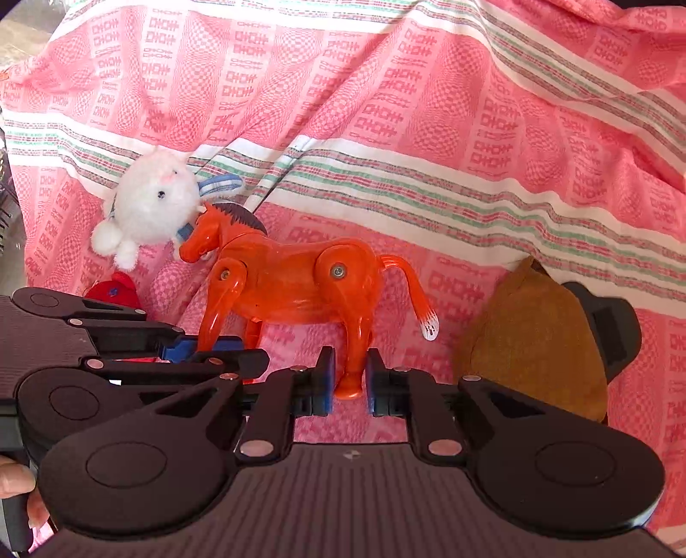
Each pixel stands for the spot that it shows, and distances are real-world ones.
The segment joining the spot at pixel <413, 392> and the spot at pixel <549, 173> has a length of 240 mm.
The z-distance from the camera to the spot at pixel <511, 368> is 150 mm.
The actual distance between the spot at pixel <200, 276> and the spot at pixel <282, 439> is close to 220 mm.
From the look of it, the spot at pixel <82, 210> is 261 mm from the camera.
Depth-wise, of the spot at pixel <282, 439> and the spot at pixel <200, 276>, the nearer is the spot at pixel <282, 439>.
Of the pair the spot at pixel <549, 173> and the spot at pixel <413, 392>, the one farther out is the spot at pixel <549, 173>.
Between the spot at pixel <82, 210> and the spot at pixel <573, 186>, the distance is 495 mm.
From where the picture was taken, the spot at pixel <573, 186> is about 219 mm away.
